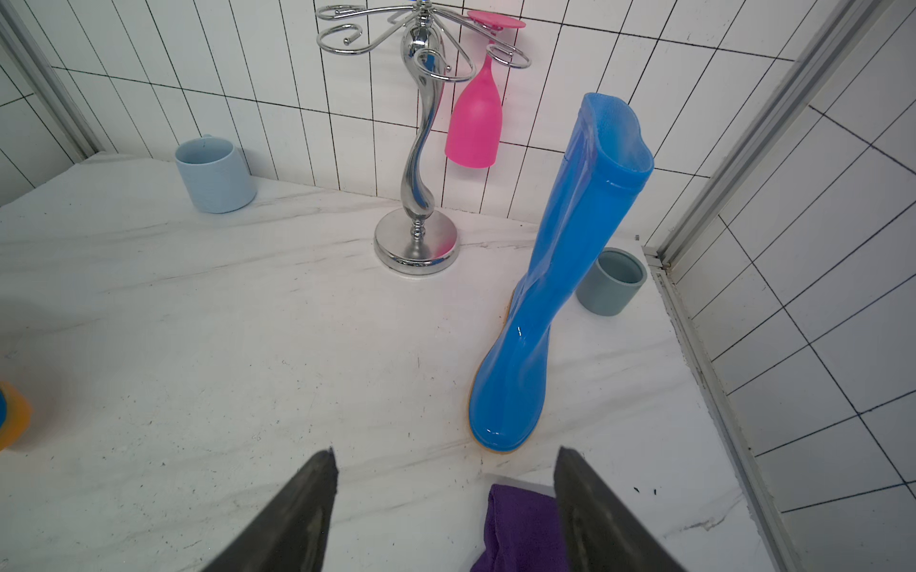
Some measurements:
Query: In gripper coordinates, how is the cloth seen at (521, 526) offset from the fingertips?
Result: It's 6.0 centimetres right, 21.9 centimetres down and 10.5 centimetres forward.
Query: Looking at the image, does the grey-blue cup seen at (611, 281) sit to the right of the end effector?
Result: yep
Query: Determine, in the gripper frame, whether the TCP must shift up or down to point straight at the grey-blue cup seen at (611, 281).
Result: To aim directly at the grey-blue cup seen at (611, 281), the end effector must shift, in its own frame, down.
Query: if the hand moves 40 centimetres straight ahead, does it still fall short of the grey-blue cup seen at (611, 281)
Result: nope
